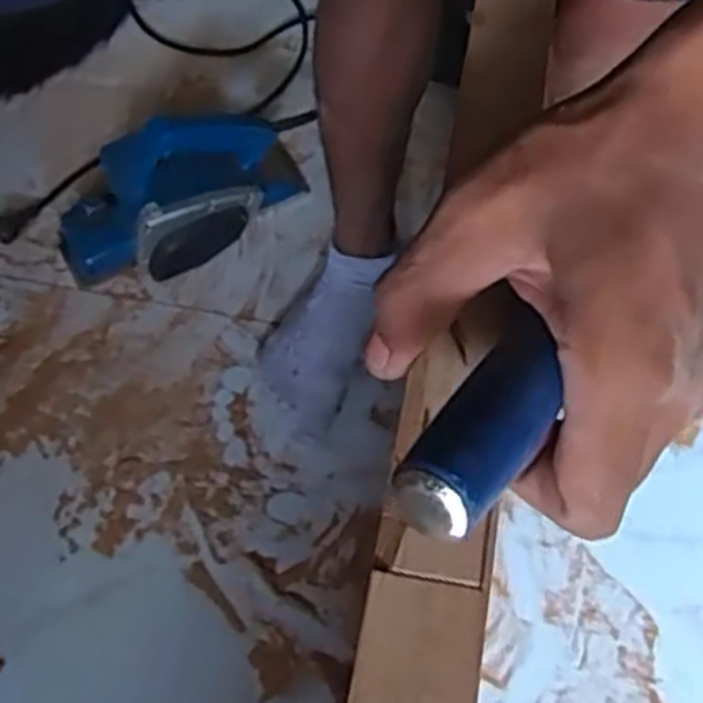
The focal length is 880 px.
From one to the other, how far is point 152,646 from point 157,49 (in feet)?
2.457

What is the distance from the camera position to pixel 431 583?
0.245 m

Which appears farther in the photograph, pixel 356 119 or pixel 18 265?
pixel 18 265

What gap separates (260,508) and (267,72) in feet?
1.896

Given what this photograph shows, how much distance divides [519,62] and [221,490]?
629 mm

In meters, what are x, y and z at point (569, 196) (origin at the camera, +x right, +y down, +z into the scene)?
(0.061, -0.043, 0.239)

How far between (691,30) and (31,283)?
877mm

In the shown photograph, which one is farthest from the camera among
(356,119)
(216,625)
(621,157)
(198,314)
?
(198,314)

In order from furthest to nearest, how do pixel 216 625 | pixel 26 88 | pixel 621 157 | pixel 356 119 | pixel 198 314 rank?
pixel 26 88 > pixel 198 314 > pixel 216 625 > pixel 356 119 > pixel 621 157

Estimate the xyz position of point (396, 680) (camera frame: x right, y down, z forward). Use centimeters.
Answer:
(1.2, 8.4, 23.4)

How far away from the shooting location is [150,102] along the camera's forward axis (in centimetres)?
110.8

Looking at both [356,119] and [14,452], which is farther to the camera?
[14,452]

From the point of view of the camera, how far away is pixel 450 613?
241 mm

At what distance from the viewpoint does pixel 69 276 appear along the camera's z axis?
39.22 inches

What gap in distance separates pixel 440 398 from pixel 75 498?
0.685m

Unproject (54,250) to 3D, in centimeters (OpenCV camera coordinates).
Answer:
(-33.5, -11.5, 100.6)

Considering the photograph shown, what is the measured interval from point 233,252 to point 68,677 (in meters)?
0.456

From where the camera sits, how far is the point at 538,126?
0.248 meters

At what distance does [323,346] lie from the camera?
0.896 meters

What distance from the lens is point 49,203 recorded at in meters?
1.032

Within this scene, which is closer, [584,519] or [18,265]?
[584,519]

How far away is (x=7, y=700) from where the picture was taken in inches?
31.10

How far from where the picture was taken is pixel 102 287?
985mm
